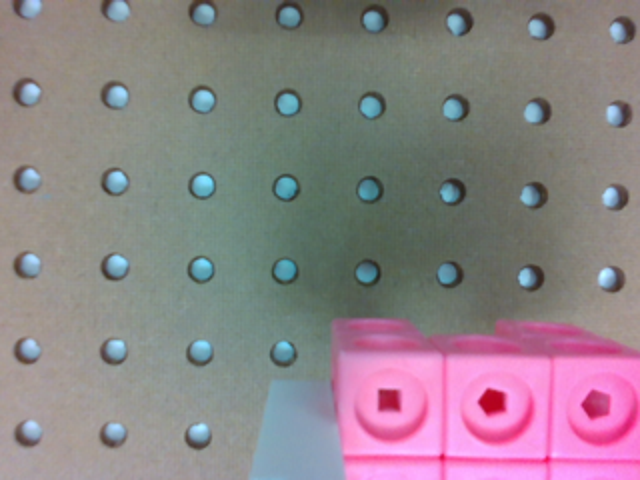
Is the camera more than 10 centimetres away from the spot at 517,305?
Yes.

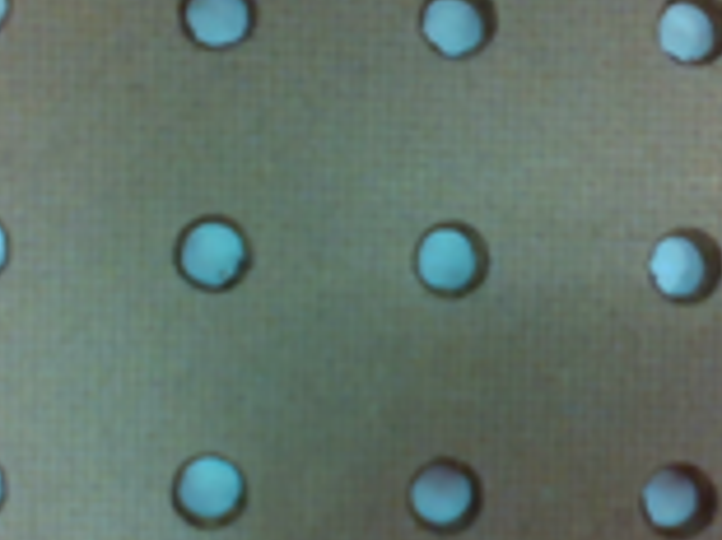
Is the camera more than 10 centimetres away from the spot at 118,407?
Yes.

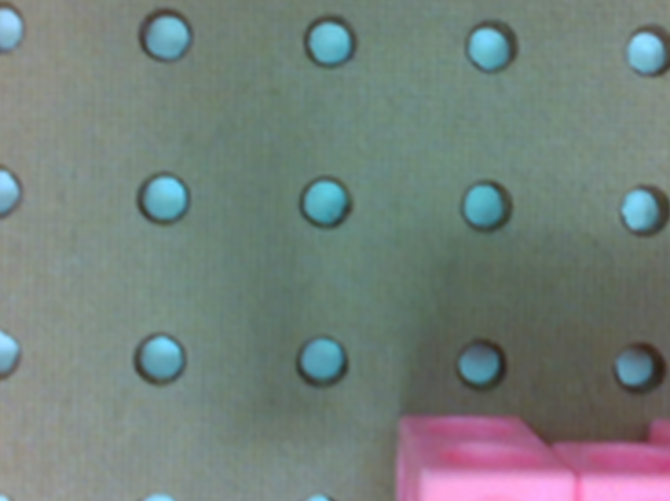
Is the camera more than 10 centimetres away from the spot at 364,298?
Yes.

